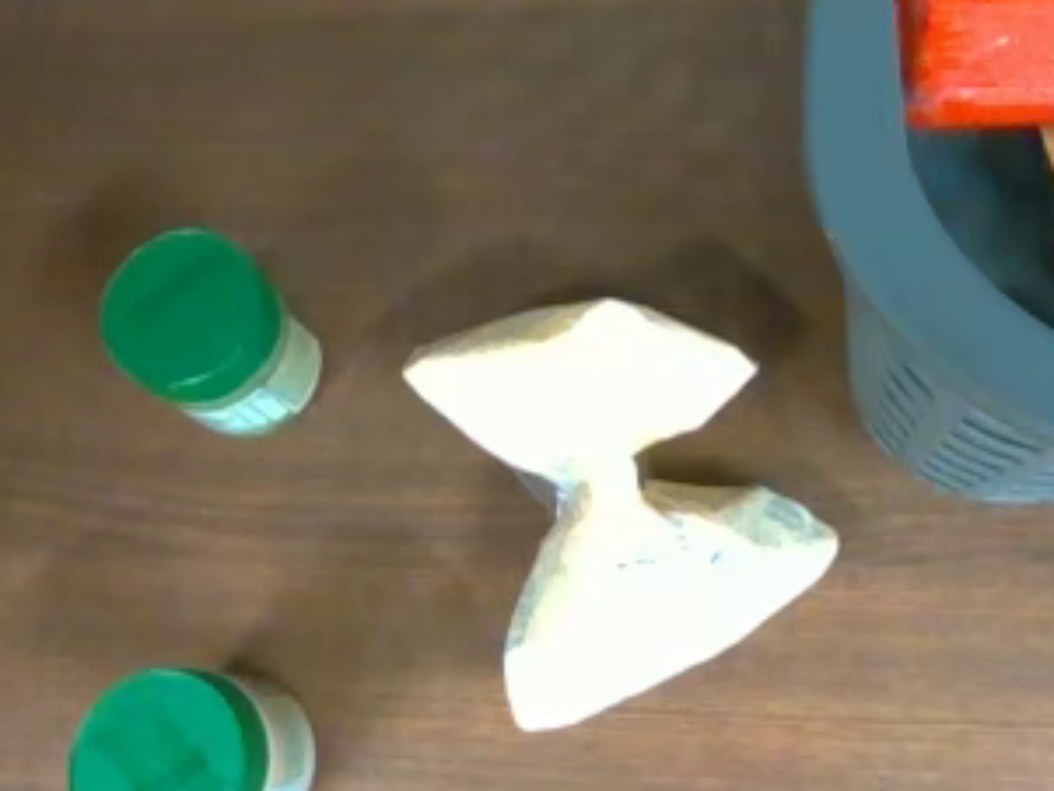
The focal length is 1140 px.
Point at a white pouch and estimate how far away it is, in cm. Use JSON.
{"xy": [569, 383], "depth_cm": 44.1}
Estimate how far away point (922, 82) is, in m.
0.415
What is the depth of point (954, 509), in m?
0.467
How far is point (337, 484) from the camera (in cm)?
50.4
